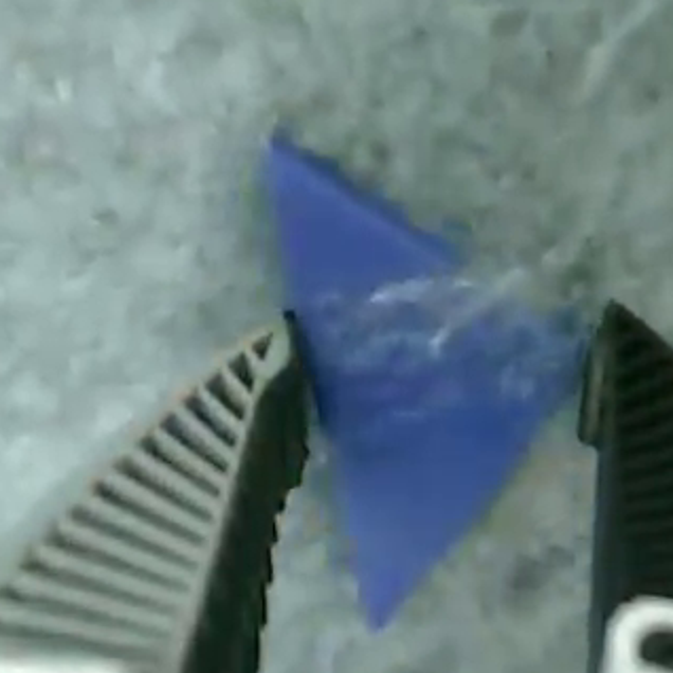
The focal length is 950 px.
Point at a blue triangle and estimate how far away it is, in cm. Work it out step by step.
Location: (439, 382)
Endpoints: (314, 384), (556, 324)
Apparent size = sqrt((556 - 314)^2 + (384 - 324)^2) = 249 px
Physical size ≈ 3.1 cm
Depth = focal length * physical size / apparent size = 950 * 3.1 / 249 = 11.8 cm
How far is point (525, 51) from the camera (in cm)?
11.2
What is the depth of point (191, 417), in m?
0.10
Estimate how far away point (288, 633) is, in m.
0.13
